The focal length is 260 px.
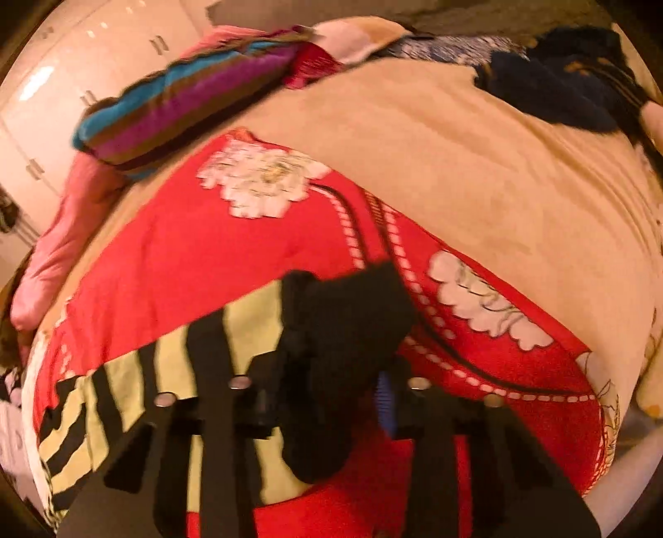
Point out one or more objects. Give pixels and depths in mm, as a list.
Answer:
- black cuff [348, 314]: 101 mm
- bed [477, 166]: 184 mm

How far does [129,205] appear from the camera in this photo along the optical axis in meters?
0.45

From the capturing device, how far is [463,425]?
63mm

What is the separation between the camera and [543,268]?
123 millimetres

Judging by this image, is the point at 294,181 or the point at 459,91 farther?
the point at 459,91

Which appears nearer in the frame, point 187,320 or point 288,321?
point 288,321

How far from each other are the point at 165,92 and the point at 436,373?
628 mm

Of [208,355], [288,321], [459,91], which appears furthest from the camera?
[459,91]

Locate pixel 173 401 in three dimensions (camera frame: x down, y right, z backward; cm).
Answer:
(4.3, -5.2, -6.5)

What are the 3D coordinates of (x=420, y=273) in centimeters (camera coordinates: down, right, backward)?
(0.1, 5.4, -14.5)

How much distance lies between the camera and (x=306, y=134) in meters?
0.29

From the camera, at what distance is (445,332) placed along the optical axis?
12.5cm

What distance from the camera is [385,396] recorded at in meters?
0.08

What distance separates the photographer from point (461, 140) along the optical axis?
0.21 meters

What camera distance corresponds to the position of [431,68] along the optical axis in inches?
13.74

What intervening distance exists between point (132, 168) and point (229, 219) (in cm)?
50.9

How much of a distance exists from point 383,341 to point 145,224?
15.14 inches

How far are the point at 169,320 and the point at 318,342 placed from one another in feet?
0.55
